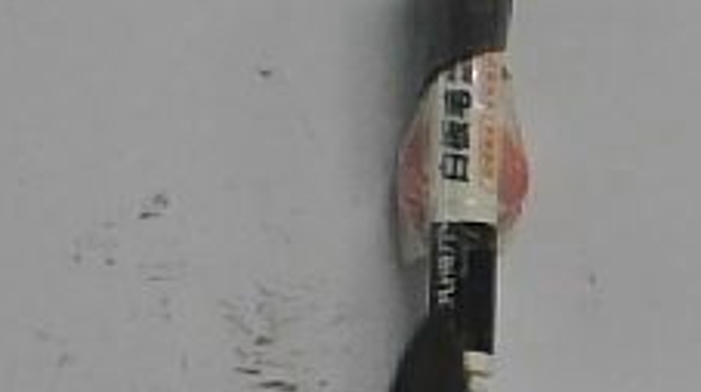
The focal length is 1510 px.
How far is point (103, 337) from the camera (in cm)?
34.0
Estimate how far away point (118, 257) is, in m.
0.345
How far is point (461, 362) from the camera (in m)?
0.121
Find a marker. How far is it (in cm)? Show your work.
Location: (461, 165)
Edge pixels: (406, 137), (520, 137)
Apparent size = 520 - 406 = 114 px
Real size: about 2.5 cm
Distance = focal length * real size / apparent size = 1510 * 2.5 / 114 = 33.1 cm
